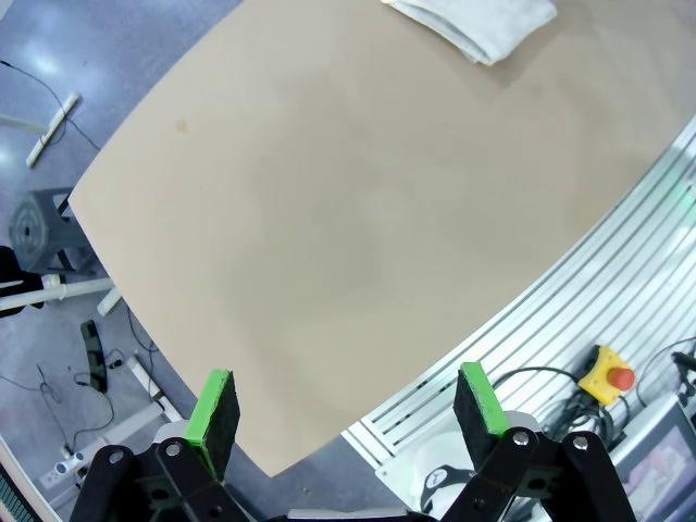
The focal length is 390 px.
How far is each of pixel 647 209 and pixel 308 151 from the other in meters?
0.603

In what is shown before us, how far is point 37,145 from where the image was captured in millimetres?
1577

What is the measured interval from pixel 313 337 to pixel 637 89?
0.607m

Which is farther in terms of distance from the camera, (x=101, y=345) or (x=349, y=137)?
(x=101, y=345)

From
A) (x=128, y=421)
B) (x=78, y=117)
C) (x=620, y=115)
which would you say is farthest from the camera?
(x=78, y=117)

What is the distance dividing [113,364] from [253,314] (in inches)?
59.56

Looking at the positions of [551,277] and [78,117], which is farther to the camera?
[78,117]

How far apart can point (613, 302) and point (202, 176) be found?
711mm

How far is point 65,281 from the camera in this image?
1.595 m

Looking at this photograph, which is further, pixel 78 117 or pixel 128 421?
pixel 78 117

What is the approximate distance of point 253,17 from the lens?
509 millimetres

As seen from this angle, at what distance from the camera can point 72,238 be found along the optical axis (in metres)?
1.283

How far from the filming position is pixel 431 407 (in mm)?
651

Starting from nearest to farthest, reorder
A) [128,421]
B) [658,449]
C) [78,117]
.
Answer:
[658,449] → [128,421] → [78,117]

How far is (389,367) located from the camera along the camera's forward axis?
1.686ft

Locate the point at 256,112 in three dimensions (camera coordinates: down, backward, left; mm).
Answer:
(-220, -518, 128)

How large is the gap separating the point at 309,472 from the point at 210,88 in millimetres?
1523

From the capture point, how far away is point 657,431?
523 mm

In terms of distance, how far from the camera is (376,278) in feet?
1.670

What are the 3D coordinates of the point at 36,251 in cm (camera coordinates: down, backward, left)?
(-6.4, -117.6, 118.5)

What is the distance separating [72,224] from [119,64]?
0.846 metres

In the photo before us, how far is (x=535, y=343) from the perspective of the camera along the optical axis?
2.021ft

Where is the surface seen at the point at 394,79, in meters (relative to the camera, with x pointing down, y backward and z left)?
(-0.253, -0.487, -0.063)
